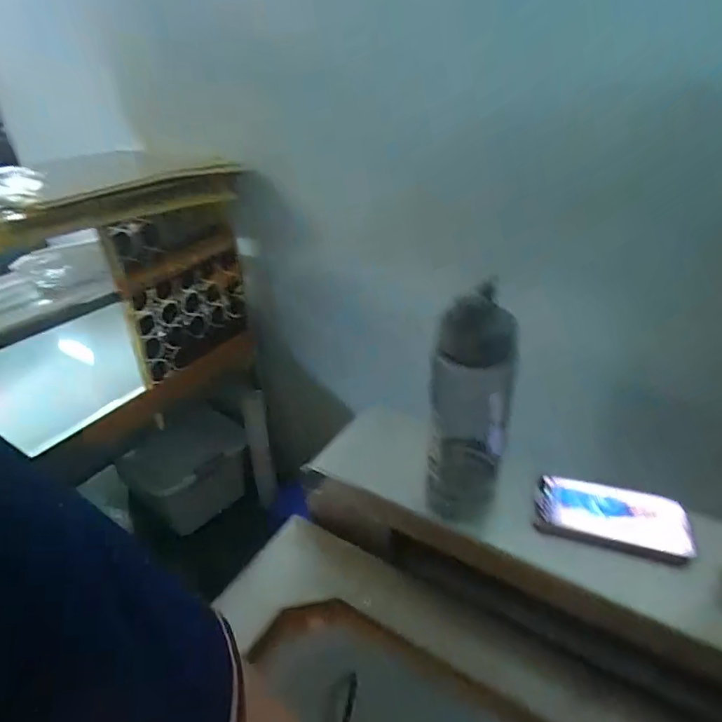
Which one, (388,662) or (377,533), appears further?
(377,533)

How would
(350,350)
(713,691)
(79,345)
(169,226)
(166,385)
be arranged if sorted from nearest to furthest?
(713,691) < (79,345) < (169,226) < (166,385) < (350,350)

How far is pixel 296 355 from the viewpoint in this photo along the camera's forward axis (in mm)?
1741

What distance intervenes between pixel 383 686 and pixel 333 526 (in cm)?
18.9

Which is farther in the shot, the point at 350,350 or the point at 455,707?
the point at 350,350

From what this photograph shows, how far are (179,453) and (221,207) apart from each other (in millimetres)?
887

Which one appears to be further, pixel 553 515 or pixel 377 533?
pixel 377 533

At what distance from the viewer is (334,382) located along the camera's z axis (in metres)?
1.783

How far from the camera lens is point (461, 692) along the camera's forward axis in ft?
1.822

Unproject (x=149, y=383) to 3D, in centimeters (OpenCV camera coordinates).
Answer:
(-58.6, 6.3, 138.1)

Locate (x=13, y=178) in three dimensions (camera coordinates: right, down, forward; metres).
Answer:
(-0.817, -0.430, 1.172)

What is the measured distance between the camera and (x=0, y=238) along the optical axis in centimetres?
92.7

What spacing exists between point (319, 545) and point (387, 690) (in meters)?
0.181

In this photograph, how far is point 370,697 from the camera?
56.1 centimetres

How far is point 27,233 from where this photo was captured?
93.2cm

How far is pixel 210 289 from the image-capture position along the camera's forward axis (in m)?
1.484

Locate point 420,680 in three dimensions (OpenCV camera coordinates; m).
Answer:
(0.068, 0.361, 0.562)

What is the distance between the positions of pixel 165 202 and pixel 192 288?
0.295 meters

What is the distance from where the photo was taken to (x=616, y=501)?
1.922ft

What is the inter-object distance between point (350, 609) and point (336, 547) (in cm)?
7.9

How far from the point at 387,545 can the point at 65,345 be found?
0.913 metres

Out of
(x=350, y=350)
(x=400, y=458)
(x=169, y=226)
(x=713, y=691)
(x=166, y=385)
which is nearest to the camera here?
(x=713, y=691)

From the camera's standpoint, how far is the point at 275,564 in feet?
2.074
